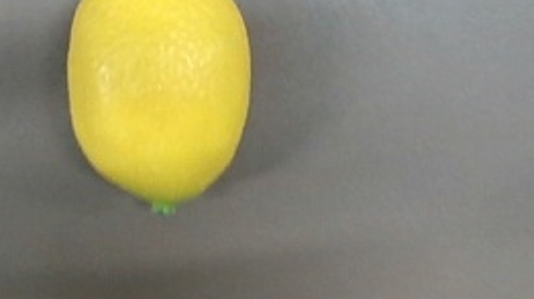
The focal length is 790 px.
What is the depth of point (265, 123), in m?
0.321
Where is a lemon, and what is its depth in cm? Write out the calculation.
Location: (159, 76)
Edges: (68, 81), (251, 81)
Span in the image = 251 − 68 = 183 px
True span ≈ 6.2 cm
Depth = focal length × true span ÷ span in the image = 790 × 6.2 ÷ 183 = 26.8 cm
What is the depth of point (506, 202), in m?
0.331
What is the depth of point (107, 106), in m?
0.258
